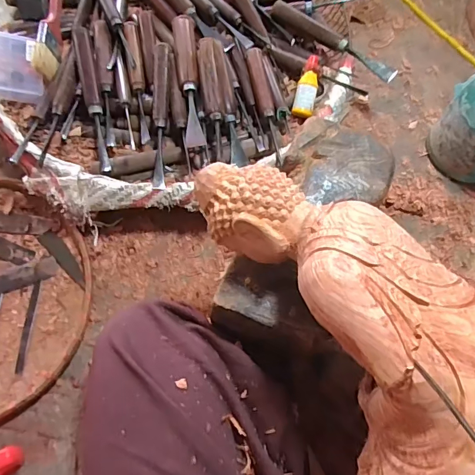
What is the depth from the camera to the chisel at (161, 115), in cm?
50.8
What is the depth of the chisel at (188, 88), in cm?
52.3
